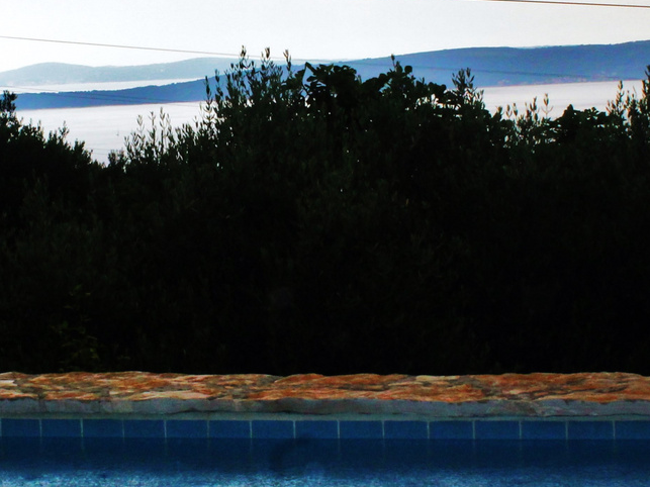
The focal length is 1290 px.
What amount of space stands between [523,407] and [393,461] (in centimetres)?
79

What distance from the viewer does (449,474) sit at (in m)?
7.02

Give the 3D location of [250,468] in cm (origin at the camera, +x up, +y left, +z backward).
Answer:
(-123, 42, -709)

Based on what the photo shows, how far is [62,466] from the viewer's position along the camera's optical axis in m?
7.14

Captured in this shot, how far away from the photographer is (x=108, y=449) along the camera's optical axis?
7.38 meters

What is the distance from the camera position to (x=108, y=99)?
48573 millimetres

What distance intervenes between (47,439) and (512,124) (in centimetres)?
792

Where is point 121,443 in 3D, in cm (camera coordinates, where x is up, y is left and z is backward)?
(-116, 118, -745)

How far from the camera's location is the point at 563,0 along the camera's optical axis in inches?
1327

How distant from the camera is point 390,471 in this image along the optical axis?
7.09m

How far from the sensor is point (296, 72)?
14678 millimetres

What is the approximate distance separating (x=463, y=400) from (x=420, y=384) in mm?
549

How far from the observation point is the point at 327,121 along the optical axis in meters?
15.1

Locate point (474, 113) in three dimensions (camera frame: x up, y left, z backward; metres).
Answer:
(1.47, -1.67, -14.77)

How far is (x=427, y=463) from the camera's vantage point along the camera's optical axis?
721cm
